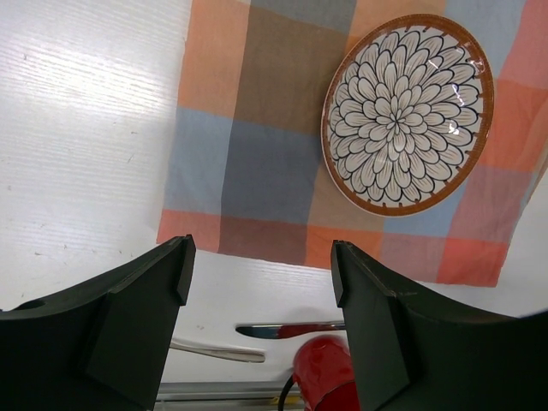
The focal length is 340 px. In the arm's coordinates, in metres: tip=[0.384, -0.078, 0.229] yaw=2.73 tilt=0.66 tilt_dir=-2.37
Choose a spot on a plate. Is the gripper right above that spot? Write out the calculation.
Plate: at (408, 111)
Going straight down, the gripper lands at: (211, 170)
Offset right in the image ≈ 0.218 m
Offset up in the image ≈ 0.059 m
Image right, in the arm's axes = (cos(yaw), sin(yaw)) = (cos(2.73), sin(2.73)) = (-0.916, 0.400)
Image up, in the arm's axes = (-sin(yaw), cos(yaw)) = (-0.400, -0.916)
Move = offset right × image right + offset up × image up = 0.218 × (-0.916, 0.400) + 0.059 × (-0.400, -0.916) = (-0.223, 0.033) m
Goal = tip + move = (0.384, -0.078) + (-0.223, 0.033) = (0.161, -0.045) m
Length of the move = √((-0.223)² + 0.033²) = 0.225 m
Lined up (within 0.02 m)? 0.225 ≥ 0.02, so no
